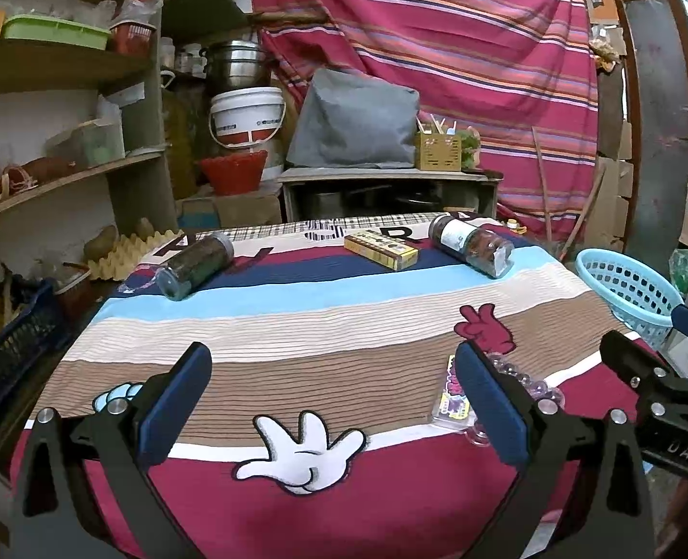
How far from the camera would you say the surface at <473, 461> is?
The z-distance from the camera to the surface at <473, 461> is 6.5 inches.
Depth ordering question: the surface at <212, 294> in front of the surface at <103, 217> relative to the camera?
Yes
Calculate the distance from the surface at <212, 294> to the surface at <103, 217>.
The surface at <103, 217> lies at a distance from the surface at <212, 294> of about 28.8 inches.
